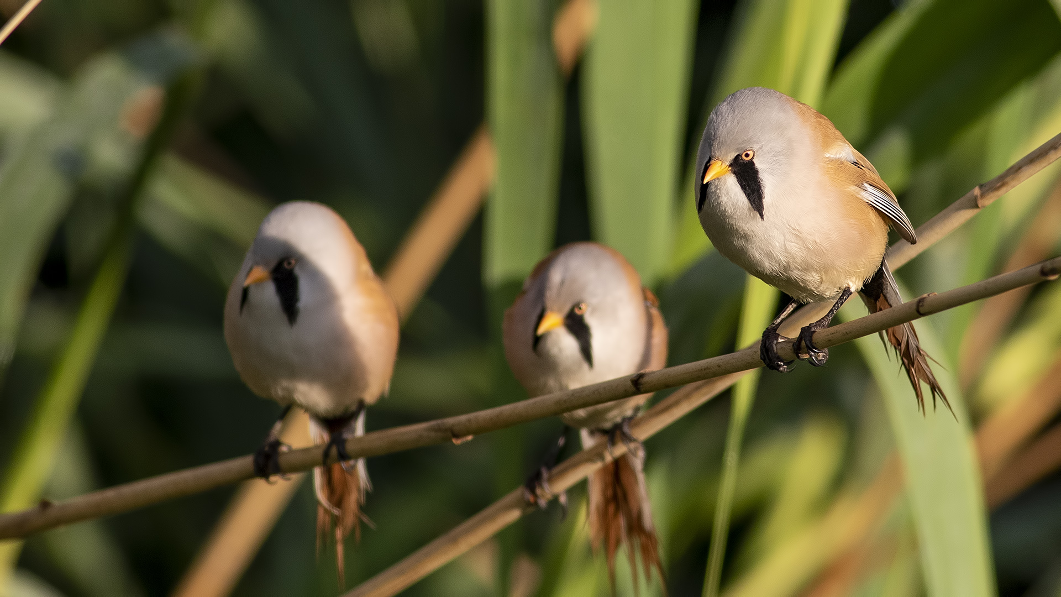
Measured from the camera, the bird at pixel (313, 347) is 435 millimeters away.
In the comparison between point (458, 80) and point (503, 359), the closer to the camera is point (503, 359).
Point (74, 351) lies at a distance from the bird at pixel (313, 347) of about 75 millimeters.
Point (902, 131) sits 397 millimeters from the camera.
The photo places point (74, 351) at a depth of 440 millimeters.
